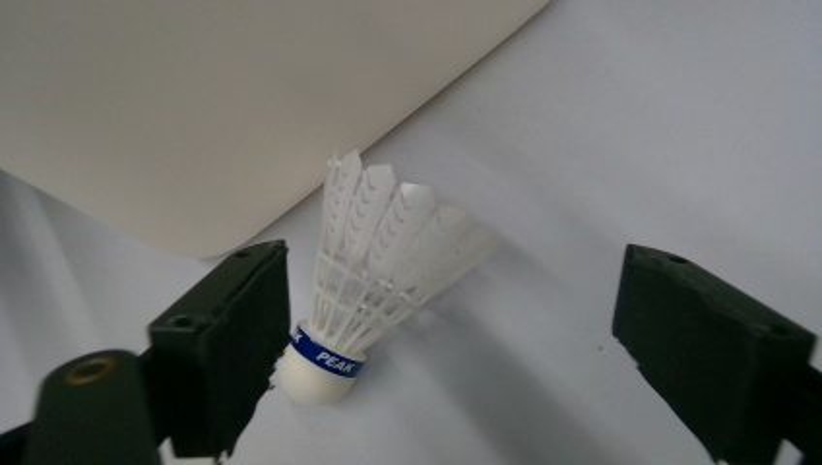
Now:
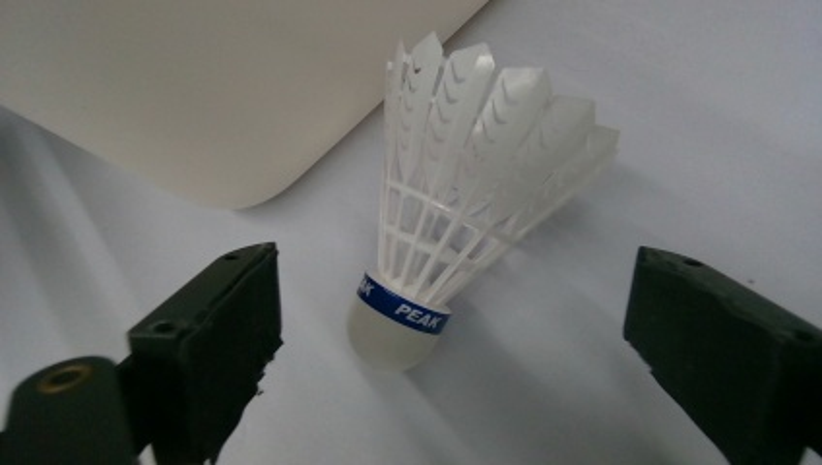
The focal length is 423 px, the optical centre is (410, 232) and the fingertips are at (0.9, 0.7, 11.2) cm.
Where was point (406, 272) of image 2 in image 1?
[328, 325]
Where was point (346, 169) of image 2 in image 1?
[298, 229]
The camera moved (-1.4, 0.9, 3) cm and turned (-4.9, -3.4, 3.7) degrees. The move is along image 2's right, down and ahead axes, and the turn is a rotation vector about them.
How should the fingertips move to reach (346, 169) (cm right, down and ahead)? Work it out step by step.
In image 1: (298, 229)
Lens distortion: small
Corrected for the turn = (298, 229) rotated by (4.9, 3.4, -3.7) degrees = (323, 199)
Parallax in y = 199 - 169 = 30 px
Pixels from centre = 199 - 232 = -33 px
Depth = (focal length * move down - pixels from centre * move ahead) / parallax = (423 * 0.9 - (-33) * 3) / 30 = (380.7 - (-99)) / 30 = 479.7 / 30 = 16.0 cm
Right of the camera = (x - centre x) * depth / focal length = (346 - 410) * 16.0 / 423 = -2.4 cm
Down from the camera = (y - centre y) * depth / focal length = (169 - 232) * 16.0 / 423 = -2.4 cm
Offset = (right, down, depth) - fingertips = (-2.4, -2.4, 16.0) - (0.9, 0.7, 11.2) = (-3.3, -3.1, 4.8) cm
If I closed now, would that point be between the fingertips? no
